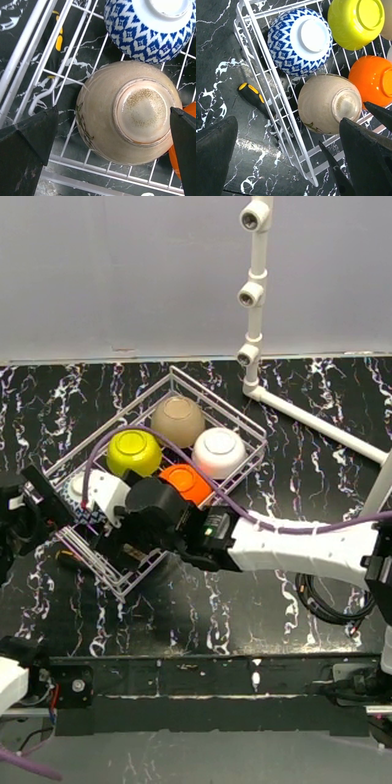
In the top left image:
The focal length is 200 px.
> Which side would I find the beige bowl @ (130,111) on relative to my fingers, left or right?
Right.
